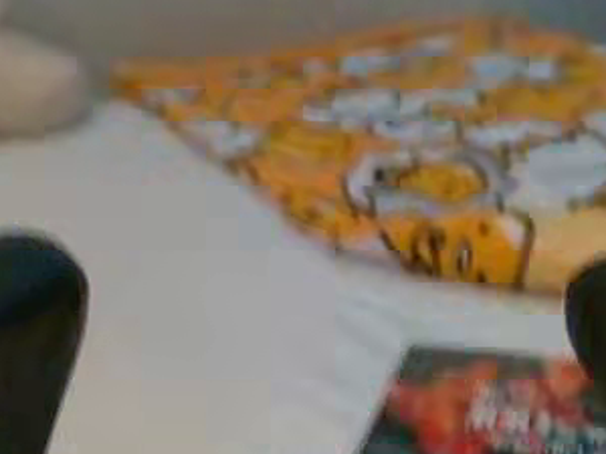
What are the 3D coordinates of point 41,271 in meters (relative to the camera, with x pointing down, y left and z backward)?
(0.005, 0.029, -0.090)

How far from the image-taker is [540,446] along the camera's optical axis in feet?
1.46

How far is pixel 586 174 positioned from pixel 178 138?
0.49 metres

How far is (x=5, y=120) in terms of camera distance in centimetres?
104.5

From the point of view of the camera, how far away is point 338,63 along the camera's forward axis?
1.28m

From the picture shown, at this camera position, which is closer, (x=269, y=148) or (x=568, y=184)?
(x=568, y=184)

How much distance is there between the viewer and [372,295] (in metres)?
0.63

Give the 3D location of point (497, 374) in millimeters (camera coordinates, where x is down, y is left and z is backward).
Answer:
(90, -119, -506)

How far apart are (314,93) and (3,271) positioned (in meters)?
1.06

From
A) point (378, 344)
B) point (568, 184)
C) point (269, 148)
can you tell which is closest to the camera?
point (378, 344)

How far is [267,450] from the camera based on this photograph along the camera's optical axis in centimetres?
47.1

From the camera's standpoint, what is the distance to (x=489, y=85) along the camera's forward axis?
44.13 inches

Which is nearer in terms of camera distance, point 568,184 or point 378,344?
point 378,344

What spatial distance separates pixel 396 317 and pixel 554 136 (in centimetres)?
41.0

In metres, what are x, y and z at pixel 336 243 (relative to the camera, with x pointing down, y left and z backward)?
(0.015, -0.028, -0.701)

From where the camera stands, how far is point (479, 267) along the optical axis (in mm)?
626

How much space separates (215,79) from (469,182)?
1.813 ft

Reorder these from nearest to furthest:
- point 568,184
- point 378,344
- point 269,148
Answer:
1. point 378,344
2. point 568,184
3. point 269,148

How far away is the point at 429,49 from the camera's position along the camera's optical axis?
1328 millimetres

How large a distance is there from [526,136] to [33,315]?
34.74 inches

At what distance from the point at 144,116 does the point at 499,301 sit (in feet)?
2.20

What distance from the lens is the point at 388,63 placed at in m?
1.27

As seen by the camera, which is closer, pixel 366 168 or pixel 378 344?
pixel 378 344
